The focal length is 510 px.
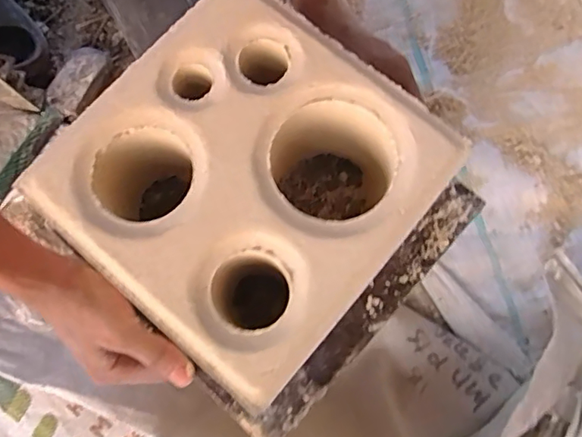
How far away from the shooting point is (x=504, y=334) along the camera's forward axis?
0.478m

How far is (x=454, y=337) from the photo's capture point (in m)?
0.477

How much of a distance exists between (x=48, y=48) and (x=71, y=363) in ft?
1.112

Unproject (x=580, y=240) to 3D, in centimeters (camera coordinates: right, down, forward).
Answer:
(28.1, 2.0, 50.2)

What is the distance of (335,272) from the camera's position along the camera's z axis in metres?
0.289

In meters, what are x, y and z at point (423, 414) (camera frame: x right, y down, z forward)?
(0.115, 0.170, 0.452)

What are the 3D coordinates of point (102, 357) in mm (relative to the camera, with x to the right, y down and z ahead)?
(-128, 94, 347)

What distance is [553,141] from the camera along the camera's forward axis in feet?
1.721

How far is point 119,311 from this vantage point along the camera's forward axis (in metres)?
0.343

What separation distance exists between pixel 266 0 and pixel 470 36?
0.309 meters

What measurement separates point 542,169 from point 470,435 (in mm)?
263

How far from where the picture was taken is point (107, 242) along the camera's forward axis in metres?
0.292

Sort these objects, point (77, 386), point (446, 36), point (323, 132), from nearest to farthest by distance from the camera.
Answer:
point (323, 132) < point (77, 386) < point (446, 36)

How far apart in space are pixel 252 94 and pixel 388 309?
18.0cm

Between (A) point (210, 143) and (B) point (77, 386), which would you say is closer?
(A) point (210, 143)

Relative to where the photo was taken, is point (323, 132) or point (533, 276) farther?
point (533, 276)

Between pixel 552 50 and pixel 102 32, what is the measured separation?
486 millimetres

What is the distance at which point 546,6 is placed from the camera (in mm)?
561

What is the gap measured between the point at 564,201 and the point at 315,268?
0.341 meters

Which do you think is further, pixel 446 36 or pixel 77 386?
pixel 446 36

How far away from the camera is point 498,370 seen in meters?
0.471

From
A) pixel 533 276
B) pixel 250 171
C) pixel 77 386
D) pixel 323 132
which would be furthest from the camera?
pixel 533 276

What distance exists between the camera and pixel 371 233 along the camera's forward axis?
294 mm
